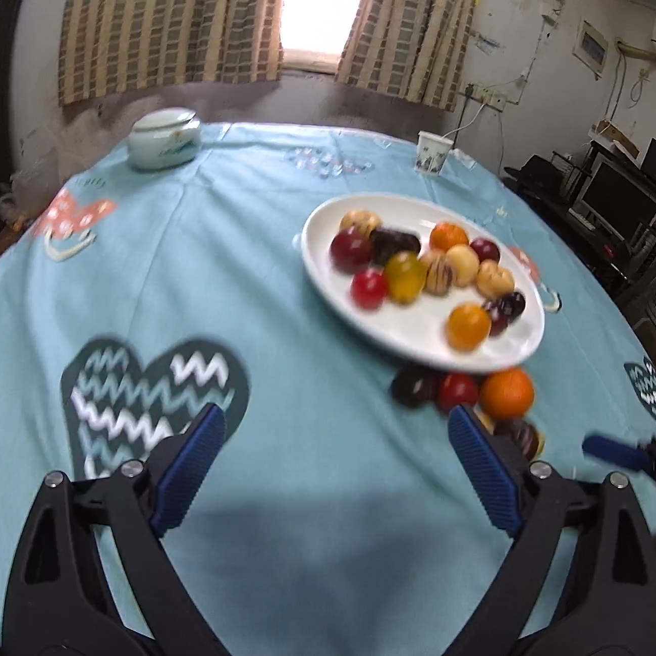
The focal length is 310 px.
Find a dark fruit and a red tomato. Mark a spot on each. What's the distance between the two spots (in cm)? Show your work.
Dark fruit: pixel (350, 249), depth ≈ 26.4 cm
Red tomato: pixel (367, 288), depth ≈ 24.3 cm
Gap across the image ≈ 3.8 cm
Depth gap = 26.4 − 24.3 = 2.1 cm
Straight-line distance = √(gap across the image² + depth gap²) = √(3.8² + 2.1²) = 4.3 cm
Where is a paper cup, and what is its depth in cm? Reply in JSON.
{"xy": [432, 147], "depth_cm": 51.7}
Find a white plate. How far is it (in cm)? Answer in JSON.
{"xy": [412, 331], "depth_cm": 25.2}
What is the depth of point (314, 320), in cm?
24.5
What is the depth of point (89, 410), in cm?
15.4
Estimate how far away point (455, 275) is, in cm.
27.2
